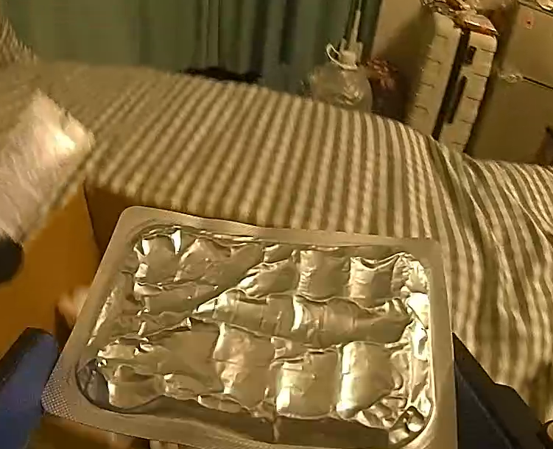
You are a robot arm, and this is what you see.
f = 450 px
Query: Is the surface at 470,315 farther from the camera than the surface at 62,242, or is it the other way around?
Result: surface at 470,315
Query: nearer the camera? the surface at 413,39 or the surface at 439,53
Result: surface at 439,53
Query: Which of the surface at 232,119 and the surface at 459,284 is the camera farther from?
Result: surface at 232,119
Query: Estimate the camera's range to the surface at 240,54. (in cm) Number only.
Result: 233.5
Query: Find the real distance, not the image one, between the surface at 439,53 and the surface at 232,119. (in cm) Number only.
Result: 133.7
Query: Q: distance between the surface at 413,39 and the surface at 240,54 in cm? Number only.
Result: 92.5
